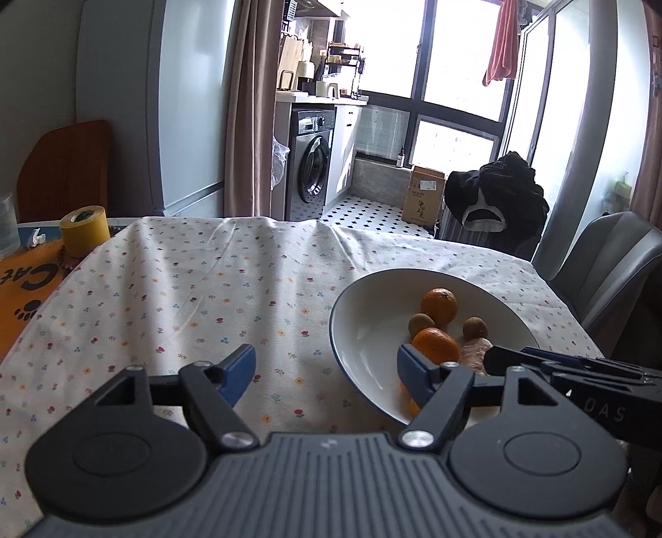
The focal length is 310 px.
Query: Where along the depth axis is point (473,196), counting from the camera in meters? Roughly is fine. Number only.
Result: 1.1
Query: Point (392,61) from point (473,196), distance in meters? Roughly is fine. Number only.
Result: 2.0
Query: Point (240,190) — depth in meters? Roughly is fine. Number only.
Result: 1.2
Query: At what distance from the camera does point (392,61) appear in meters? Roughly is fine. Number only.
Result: 2.2
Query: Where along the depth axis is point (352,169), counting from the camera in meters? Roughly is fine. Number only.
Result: 2.7
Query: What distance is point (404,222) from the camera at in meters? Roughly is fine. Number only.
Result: 2.4
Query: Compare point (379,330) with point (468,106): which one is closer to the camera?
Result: point (379,330)
